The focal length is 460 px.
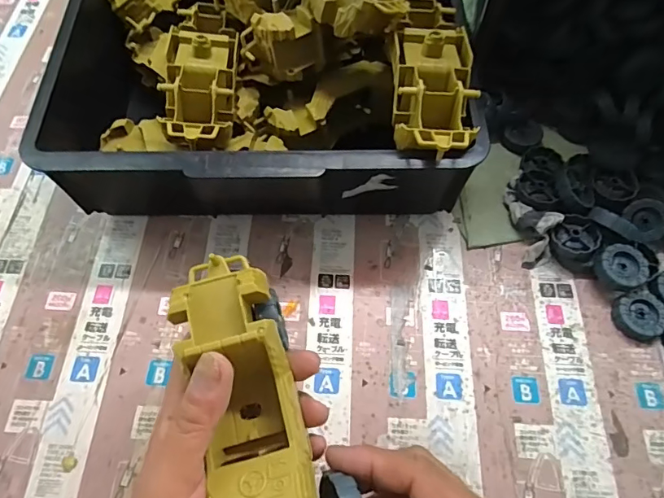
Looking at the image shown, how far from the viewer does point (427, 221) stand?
0.42 m

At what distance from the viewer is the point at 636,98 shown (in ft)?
1.44

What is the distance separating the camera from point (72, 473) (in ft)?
1.09

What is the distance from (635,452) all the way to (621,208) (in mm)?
200

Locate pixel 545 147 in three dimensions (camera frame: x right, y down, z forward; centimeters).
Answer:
(20.9, -9.9, 44.9)

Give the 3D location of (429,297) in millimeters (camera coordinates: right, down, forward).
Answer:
(83, 41, 393)

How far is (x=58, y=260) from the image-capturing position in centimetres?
40.5

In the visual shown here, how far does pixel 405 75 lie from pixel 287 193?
0.12m

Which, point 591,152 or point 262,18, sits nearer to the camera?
point 262,18

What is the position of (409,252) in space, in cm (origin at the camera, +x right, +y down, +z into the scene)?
(7.0, 0.3, 41.1)

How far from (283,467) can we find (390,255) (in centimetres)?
22.5

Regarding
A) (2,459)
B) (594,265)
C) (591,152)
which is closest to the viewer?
(2,459)

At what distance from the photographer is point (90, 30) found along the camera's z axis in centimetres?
43.5

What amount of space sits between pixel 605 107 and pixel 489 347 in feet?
0.88

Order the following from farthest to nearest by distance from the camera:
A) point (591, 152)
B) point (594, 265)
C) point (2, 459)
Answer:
point (591, 152) > point (594, 265) > point (2, 459)

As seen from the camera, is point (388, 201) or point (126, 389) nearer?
point (126, 389)

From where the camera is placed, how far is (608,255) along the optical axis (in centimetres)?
38.0

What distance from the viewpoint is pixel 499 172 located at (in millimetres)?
444

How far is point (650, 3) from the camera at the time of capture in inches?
16.14

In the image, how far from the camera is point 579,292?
0.39 m

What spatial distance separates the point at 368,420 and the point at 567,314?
0.19 meters
